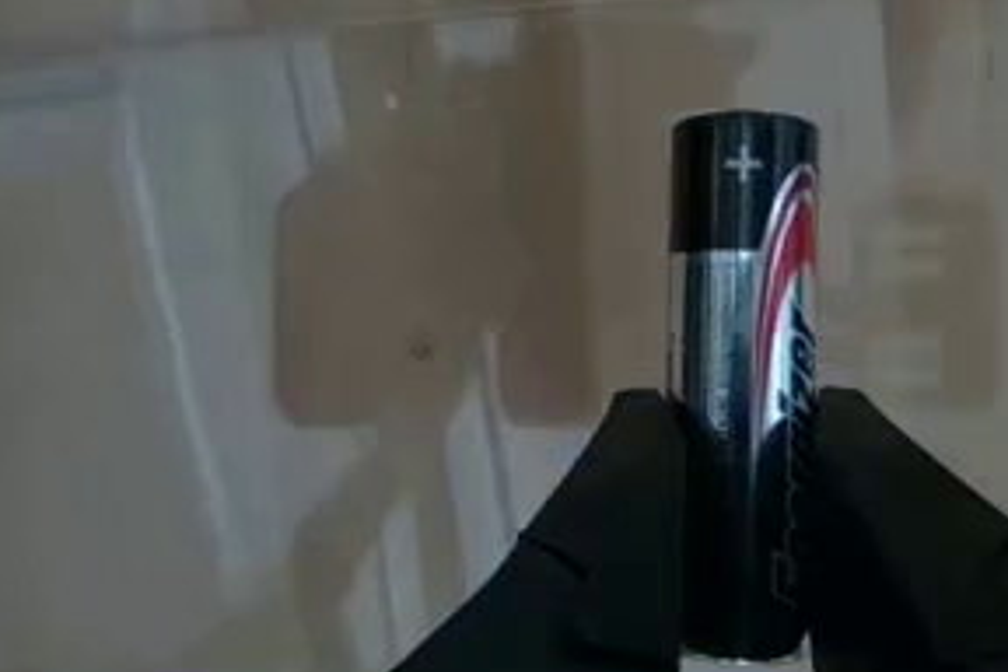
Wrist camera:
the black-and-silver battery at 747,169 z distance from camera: 0.096 m.
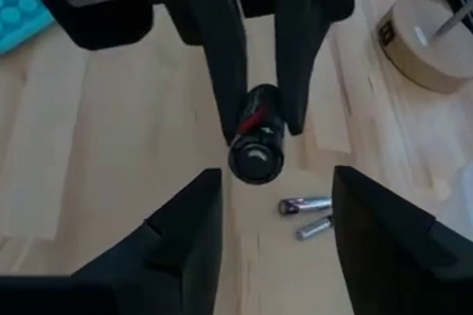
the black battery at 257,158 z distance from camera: 0.109 m.
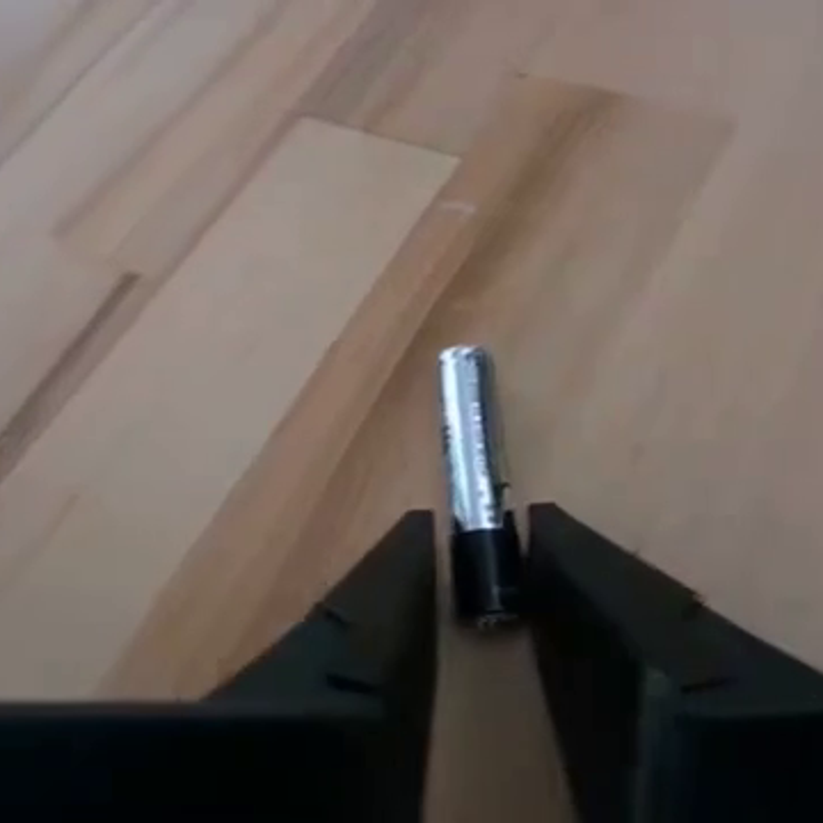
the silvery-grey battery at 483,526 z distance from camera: 0.111 m.
